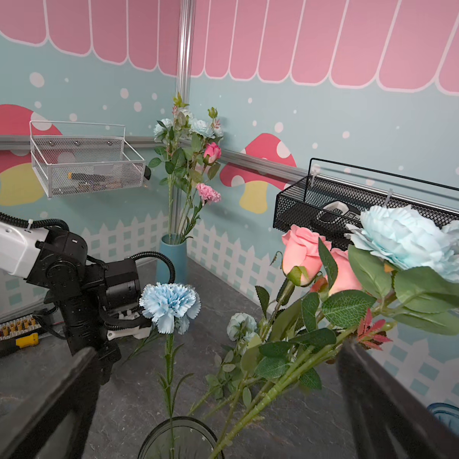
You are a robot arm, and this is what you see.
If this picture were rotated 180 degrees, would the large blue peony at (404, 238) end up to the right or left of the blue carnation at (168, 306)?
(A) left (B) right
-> (A)
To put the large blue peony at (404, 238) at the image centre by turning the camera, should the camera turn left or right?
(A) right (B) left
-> (A)
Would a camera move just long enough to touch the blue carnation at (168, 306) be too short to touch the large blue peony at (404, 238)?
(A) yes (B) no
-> (B)
